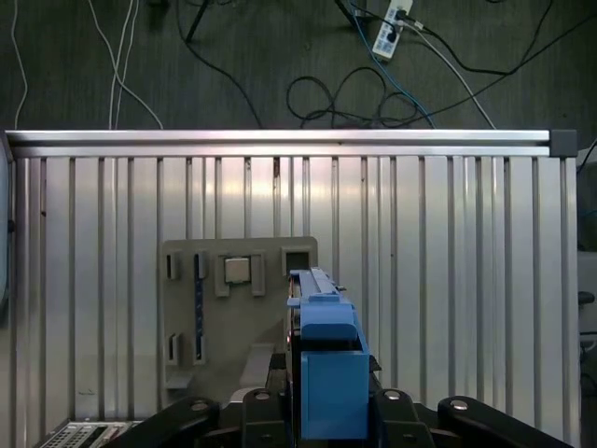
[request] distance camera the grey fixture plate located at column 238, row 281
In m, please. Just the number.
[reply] 0.488
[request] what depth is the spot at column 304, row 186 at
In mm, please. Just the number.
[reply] 509
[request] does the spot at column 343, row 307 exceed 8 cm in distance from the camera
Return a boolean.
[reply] True
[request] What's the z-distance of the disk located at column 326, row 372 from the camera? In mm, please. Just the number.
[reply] 111
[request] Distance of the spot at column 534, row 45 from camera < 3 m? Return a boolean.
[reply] True
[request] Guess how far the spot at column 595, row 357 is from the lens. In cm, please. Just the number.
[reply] 130.8
